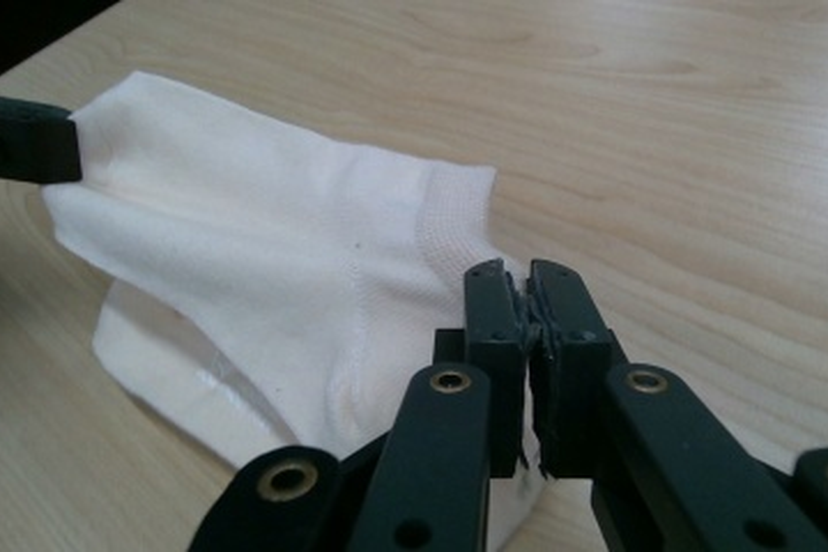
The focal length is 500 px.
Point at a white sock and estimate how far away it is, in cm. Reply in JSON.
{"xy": [286, 240], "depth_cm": 14.7}
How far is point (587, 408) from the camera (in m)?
0.077
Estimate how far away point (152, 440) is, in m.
0.180
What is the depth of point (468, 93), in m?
0.263
